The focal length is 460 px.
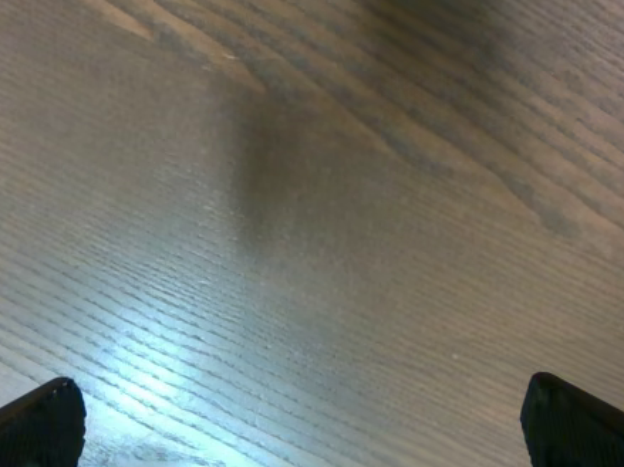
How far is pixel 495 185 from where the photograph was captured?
246mm

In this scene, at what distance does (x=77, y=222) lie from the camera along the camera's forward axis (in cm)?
22.2

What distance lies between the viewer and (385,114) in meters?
0.238

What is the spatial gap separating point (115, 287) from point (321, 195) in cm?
11.3

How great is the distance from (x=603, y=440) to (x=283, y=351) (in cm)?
17.7

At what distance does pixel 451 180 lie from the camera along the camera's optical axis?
0.799 feet

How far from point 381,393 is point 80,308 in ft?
0.525

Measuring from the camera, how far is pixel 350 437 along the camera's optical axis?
0.243m

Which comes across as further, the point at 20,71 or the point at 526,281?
the point at 526,281

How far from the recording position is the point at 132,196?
8.86 inches

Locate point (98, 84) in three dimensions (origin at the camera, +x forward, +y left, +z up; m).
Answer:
(0.221, 0.104, 0.073)

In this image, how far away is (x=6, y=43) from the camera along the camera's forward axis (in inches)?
8.47

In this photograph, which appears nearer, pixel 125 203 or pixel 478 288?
pixel 125 203

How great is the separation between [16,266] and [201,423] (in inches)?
4.77

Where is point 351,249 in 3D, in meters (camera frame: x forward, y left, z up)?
(0.239, -0.020, -0.008)

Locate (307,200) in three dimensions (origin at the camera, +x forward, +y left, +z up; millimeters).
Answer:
(235, 2, 17)

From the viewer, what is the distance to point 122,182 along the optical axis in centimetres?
22.4

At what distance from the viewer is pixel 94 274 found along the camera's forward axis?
0.224 meters

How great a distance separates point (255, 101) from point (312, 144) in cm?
3.5

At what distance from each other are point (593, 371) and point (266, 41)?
0.248 metres
